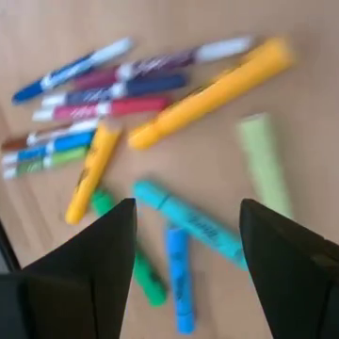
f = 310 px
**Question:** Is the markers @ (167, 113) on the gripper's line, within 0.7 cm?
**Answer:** No

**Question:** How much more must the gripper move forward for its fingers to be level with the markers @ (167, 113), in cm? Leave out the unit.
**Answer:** 12.4

